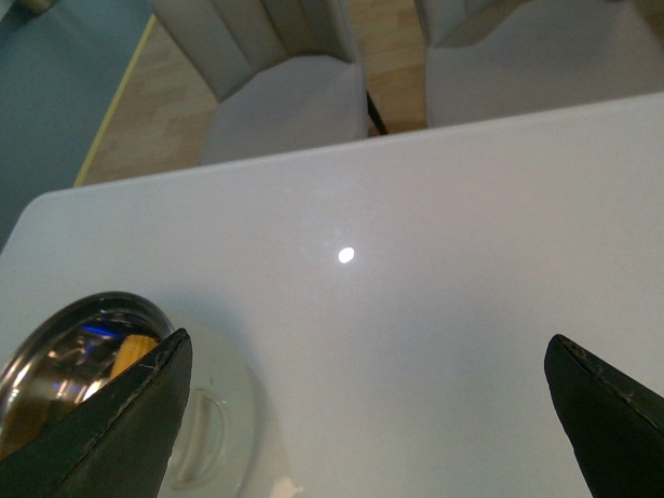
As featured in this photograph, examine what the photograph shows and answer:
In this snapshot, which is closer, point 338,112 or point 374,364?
point 374,364

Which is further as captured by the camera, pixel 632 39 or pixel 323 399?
pixel 632 39

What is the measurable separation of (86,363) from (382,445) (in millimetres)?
319

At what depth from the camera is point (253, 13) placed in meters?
1.114

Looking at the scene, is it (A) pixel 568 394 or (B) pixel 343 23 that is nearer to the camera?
(A) pixel 568 394

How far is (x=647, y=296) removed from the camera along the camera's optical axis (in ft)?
1.315

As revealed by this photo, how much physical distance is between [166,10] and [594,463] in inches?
47.93

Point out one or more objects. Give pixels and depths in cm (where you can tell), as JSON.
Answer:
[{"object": "pot", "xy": [96, 340], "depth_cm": 44.7}, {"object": "corn", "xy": [133, 353]}]

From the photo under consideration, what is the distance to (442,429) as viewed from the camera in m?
0.396

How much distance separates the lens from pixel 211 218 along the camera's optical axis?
647 millimetres

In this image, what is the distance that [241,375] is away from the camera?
433 millimetres

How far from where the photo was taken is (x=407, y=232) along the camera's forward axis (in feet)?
1.723

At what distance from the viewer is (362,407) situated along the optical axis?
43.2 centimetres

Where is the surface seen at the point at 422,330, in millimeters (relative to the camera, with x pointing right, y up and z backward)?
(96, -86, -456)

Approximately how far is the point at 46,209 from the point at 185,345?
0.885 meters

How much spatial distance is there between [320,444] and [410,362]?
0.402 feet

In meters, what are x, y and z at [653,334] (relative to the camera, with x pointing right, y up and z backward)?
(0.290, -0.077, -0.383)

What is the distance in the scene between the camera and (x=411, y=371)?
43.6 centimetres
